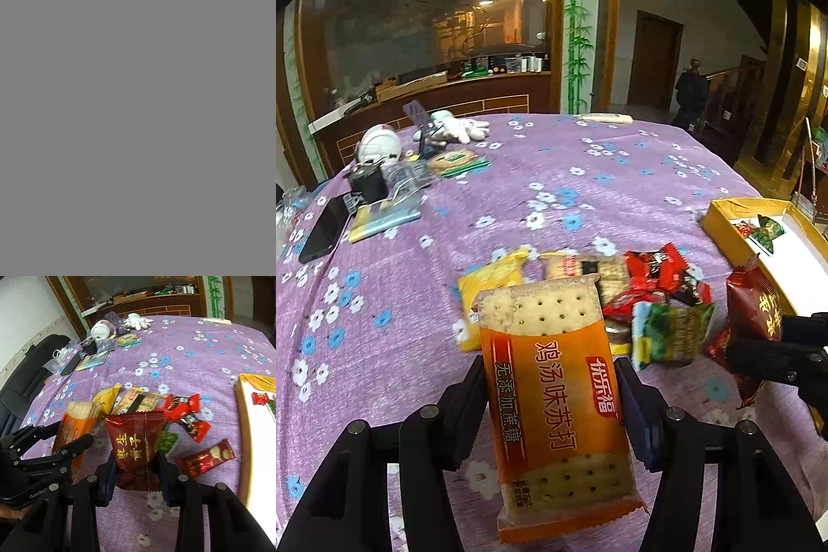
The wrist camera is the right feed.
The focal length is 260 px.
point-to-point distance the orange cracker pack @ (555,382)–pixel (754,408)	0.191m.
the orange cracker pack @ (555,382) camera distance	0.098m.
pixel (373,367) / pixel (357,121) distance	1.263m.
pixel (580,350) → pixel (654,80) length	5.267m.
